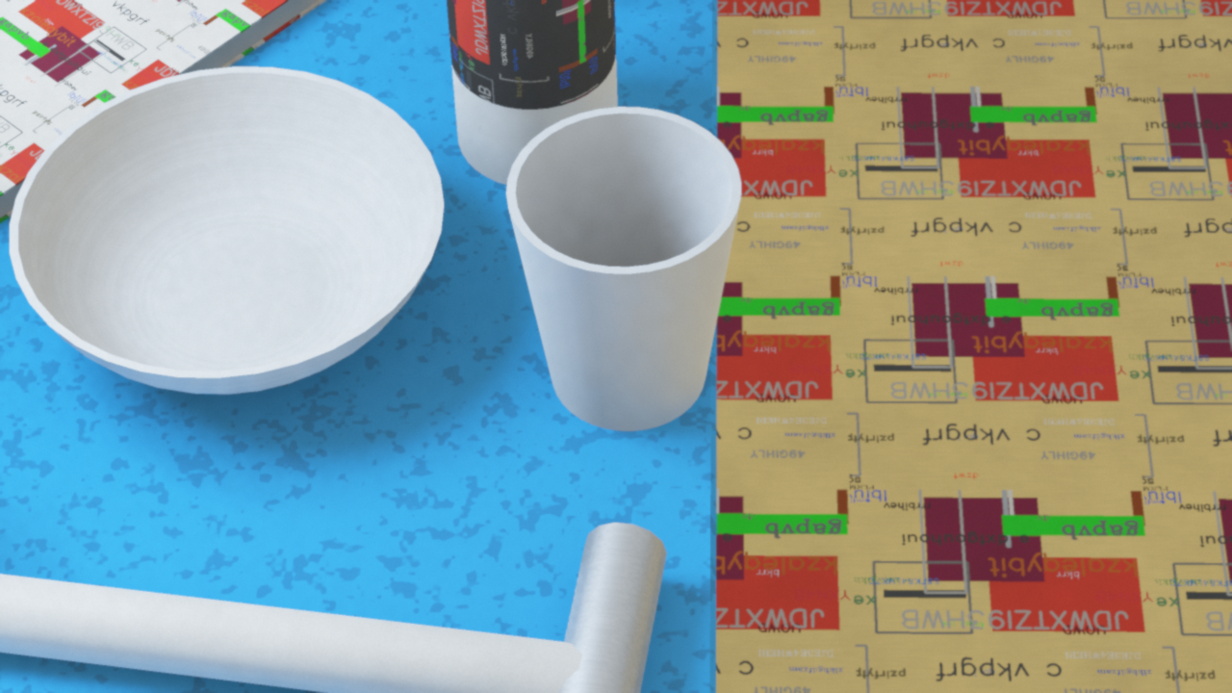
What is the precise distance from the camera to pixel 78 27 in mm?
1166

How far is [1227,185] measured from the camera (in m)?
1.980

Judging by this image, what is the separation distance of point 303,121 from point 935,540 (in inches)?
30.36

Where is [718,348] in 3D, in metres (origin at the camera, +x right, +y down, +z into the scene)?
(0.064, 0.001, 1.894)

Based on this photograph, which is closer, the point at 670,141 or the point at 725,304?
the point at 670,141

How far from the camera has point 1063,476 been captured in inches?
71.67

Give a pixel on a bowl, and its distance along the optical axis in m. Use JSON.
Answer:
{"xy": [227, 228], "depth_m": 1.106}

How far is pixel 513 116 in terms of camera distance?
1096 millimetres

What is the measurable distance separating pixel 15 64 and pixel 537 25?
21.9 centimetres

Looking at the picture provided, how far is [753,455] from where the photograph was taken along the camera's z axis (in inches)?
72.29

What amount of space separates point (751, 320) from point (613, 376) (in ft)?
2.944

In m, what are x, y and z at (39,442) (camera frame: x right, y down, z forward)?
(-0.197, 0.033, 1.045)

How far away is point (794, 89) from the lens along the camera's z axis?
6.720ft

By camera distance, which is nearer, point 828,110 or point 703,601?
point 703,601

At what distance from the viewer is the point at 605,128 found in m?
1.020

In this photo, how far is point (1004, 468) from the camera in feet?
5.990

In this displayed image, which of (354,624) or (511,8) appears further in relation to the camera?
(511,8)

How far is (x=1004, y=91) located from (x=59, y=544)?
1144 mm
